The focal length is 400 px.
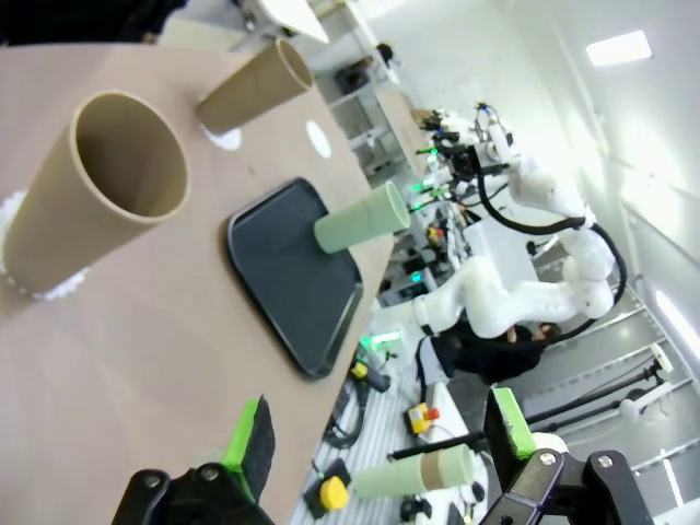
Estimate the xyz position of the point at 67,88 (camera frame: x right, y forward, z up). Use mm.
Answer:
(-300, 319, 193)

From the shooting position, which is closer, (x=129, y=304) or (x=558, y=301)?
(x=129, y=304)

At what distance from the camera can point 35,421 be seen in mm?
209

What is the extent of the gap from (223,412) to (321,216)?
0.470 m

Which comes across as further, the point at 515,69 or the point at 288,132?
the point at 515,69

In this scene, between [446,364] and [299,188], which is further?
[446,364]

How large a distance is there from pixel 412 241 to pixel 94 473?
2.489 meters

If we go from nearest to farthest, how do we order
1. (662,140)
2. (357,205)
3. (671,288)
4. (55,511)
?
(55,511) → (357,205) → (662,140) → (671,288)

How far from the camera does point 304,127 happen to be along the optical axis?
880mm

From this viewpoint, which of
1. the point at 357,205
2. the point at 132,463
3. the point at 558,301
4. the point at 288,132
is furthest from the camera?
the point at 558,301

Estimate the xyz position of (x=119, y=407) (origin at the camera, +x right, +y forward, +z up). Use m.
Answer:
(-0.191, 0.283, -0.115)

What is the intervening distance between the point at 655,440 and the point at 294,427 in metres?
3.075

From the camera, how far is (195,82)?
0.543 metres

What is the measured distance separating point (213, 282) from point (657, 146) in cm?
376.8

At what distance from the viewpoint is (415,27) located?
416.9 cm

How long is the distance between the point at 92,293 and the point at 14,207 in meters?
0.104

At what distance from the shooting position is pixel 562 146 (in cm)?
450.5

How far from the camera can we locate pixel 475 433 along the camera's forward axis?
755mm

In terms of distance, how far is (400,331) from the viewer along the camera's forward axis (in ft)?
3.519

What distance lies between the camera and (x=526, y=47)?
4086 millimetres

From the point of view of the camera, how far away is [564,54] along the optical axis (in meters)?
3.420

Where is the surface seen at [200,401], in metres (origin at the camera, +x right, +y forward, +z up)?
(-0.147, 0.365, -0.132)

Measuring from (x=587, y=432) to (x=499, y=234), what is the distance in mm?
1732
